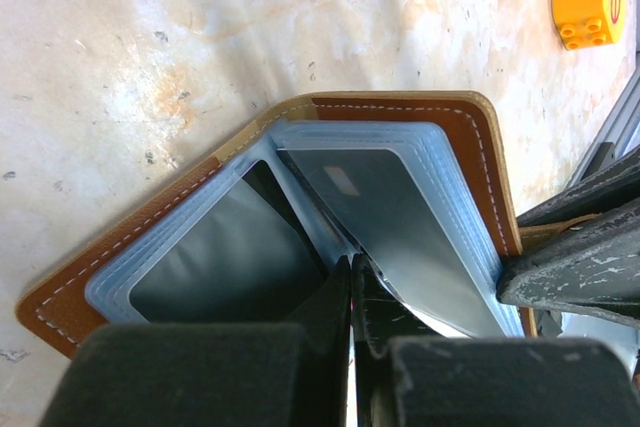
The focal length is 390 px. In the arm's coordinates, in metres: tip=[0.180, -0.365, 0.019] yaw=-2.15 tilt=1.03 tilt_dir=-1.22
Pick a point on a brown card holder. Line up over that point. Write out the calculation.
Brown card holder: pixel (57, 315)
Spot straight below the gripper: (353, 263)
Gap right in the image ≈ -0.092 m
Gap up in the image ≈ 0.002 m
Image right, in the arm's axes = (cos(yaw), sin(yaw)) = (cos(-2.15), sin(-2.15)) = (-0.547, -0.837)
Image up, in the arm's axes = (-sin(yaw), cos(yaw)) = (0.837, -0.547)
Move = gap right · image right + gap up · image up = -0.092 · (-0.547, -0.837) + 0.002 · (0.837, -0.547) = (0.052, 0.076) m
New position = tip + move = (0.180, -0.365) + (0.052, 0.076) = (0.232, -0.289) m
Distance to move = √(0.052² + 0.076²) = 0.092 m
Lined up before the move (within 0.02 m)? 0.092 ≥ 0.02, so no
